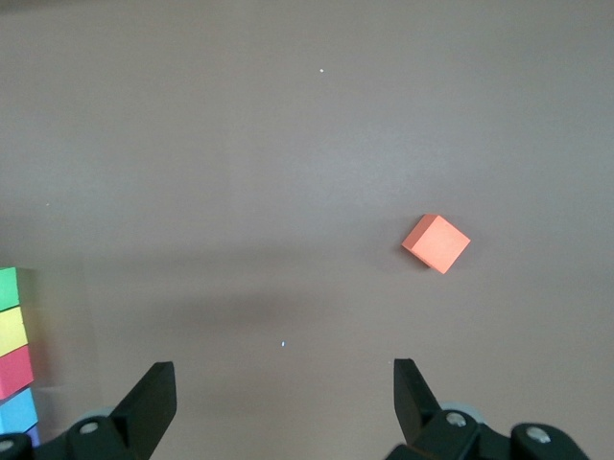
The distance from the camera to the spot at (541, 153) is 56.4 centimeters.
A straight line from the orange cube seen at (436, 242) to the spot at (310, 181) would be 20.7 centimeters long.
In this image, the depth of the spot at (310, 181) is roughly 57.2 centimeters.
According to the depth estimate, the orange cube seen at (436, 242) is 51.7 centimeters from the camera.
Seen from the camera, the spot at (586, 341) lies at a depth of 58.5 centimeters.
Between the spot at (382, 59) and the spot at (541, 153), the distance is 28.3 centimeters.
